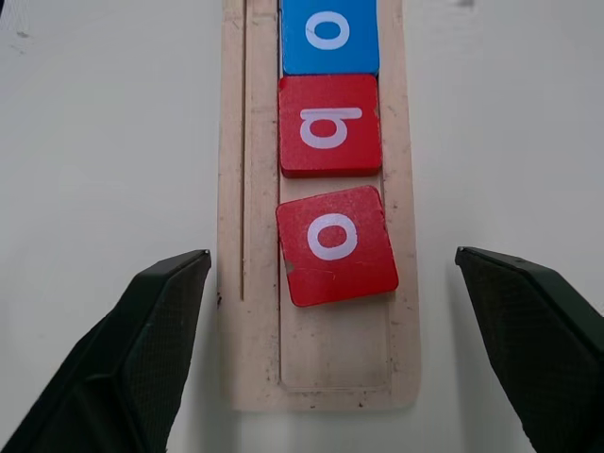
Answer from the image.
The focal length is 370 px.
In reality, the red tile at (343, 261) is 2.9 cm wide.
